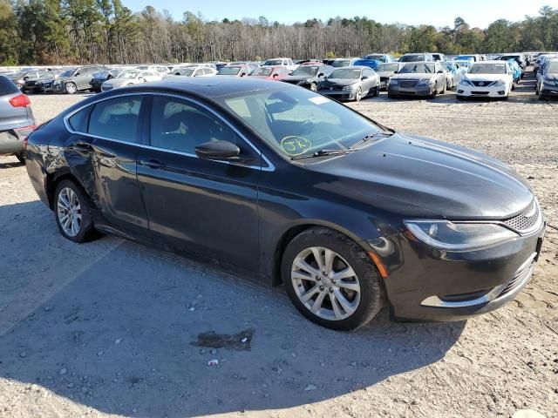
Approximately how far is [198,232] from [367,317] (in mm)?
1509

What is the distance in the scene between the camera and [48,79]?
103 feet

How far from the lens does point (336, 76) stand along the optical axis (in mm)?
19922

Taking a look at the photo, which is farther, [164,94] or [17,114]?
[17,114]

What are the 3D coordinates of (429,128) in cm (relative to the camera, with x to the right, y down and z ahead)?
(380, -204, 1163)

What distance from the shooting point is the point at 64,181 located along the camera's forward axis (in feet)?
16.1

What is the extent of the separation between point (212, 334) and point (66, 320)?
1.18 m

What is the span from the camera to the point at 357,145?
3.79m

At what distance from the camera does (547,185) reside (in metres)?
6.30

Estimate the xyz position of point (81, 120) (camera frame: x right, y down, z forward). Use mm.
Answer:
(-2031, -910, 4734)

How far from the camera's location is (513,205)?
307 cm

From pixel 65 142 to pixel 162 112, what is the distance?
1.42 metres

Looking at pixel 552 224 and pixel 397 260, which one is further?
pixel 552 224

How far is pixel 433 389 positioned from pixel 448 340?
52 cm

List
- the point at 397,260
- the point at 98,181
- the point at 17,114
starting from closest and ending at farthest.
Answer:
the point at 397,260
the point at 98,181
the point at 17,114

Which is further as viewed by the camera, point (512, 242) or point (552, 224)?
point (552, 224)

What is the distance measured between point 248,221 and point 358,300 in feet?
3.20

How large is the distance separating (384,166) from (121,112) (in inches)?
99.2

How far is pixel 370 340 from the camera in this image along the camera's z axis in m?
3.15

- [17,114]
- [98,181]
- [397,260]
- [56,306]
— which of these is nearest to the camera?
[397,260]

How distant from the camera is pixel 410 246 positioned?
9.13 feet

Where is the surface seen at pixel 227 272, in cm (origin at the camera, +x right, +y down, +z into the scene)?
(-41, 51, 369)

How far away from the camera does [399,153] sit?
12.1ft
